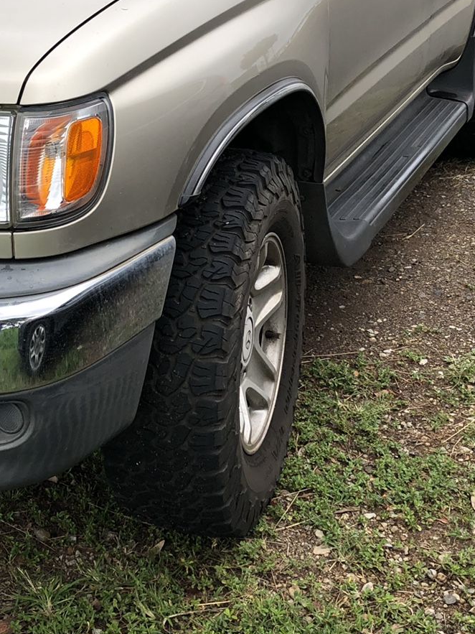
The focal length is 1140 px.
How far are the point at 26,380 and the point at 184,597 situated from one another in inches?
35.1

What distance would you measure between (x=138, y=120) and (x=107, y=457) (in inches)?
30.4

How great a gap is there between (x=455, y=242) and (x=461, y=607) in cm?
220

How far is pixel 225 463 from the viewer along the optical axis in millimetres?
2435

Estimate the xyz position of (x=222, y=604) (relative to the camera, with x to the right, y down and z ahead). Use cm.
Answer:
(-4, 62, 261)

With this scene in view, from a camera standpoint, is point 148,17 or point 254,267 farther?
point 254,267

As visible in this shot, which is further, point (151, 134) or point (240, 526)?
point (240, 526)

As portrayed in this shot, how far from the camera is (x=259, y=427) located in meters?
2.80

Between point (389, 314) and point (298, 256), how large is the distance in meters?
1.20

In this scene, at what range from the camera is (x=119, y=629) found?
2.51 m

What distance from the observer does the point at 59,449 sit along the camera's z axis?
80.5 inches

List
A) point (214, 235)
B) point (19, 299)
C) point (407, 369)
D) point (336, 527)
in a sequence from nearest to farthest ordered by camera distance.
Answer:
point (19, 299), point (214, 235), point (336, 527), point (407, 369)

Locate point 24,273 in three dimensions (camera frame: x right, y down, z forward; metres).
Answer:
(-0.36, -0.07, 1.93)

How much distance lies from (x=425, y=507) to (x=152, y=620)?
0.79 meters

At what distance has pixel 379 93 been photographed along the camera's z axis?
3.60 meters

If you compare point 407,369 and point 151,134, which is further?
point 407,369

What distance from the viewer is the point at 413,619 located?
2.58 metres

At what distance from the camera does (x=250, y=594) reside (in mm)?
2627

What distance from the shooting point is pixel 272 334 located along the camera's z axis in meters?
2.89

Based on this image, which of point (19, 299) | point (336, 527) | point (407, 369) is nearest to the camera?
point (19, 299)

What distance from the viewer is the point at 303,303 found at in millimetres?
2944

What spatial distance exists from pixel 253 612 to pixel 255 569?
0.15 metres

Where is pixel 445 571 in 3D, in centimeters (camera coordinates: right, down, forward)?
(47, 57, 275)
